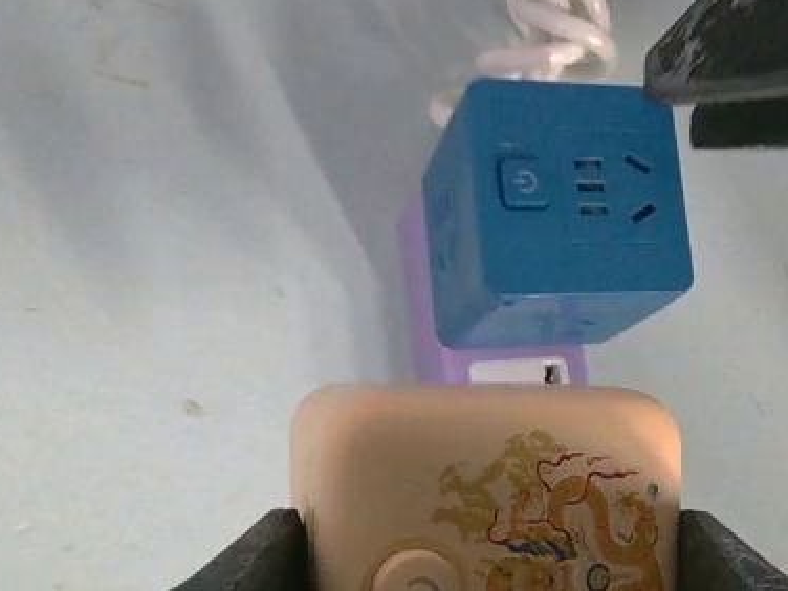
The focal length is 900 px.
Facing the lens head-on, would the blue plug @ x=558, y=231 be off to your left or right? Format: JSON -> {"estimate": "left"}
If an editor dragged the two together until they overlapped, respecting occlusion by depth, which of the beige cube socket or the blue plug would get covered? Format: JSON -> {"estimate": "the blue plug"}
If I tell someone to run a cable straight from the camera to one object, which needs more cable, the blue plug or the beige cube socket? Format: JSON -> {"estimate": "the blue plug"}
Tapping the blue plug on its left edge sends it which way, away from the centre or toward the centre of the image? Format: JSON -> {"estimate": "away from the centre"}
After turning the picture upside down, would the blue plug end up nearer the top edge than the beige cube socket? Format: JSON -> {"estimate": "no"}
